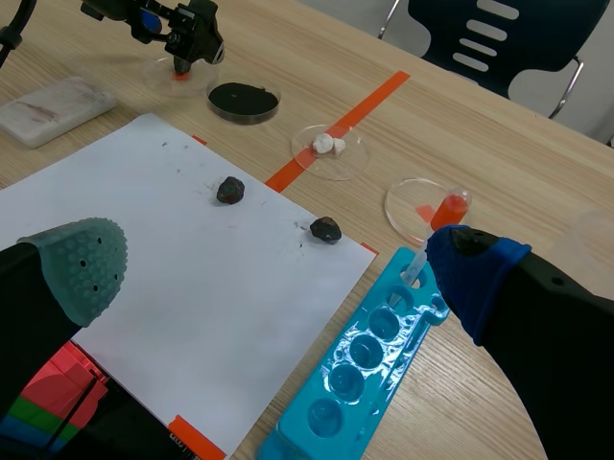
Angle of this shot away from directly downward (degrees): 37
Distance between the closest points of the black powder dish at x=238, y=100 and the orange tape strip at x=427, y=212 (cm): 20.1
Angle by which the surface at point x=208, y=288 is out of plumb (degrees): 90
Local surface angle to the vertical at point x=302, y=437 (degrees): 81
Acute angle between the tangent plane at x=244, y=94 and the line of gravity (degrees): 89
